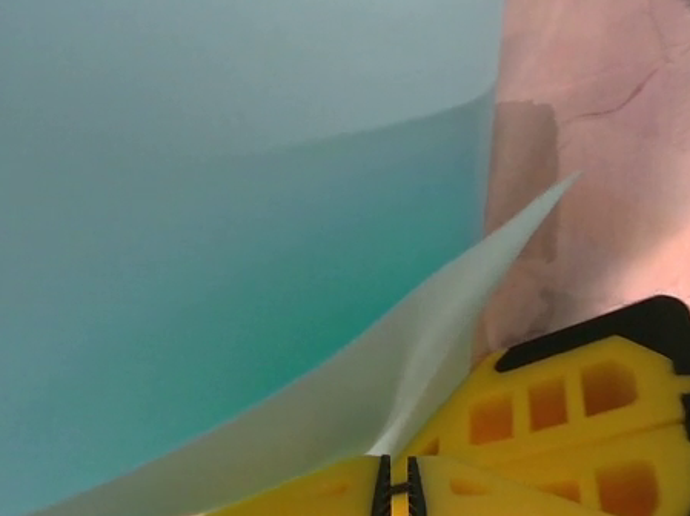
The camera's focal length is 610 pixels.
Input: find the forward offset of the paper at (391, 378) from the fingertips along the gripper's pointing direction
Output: 0.8 inches.
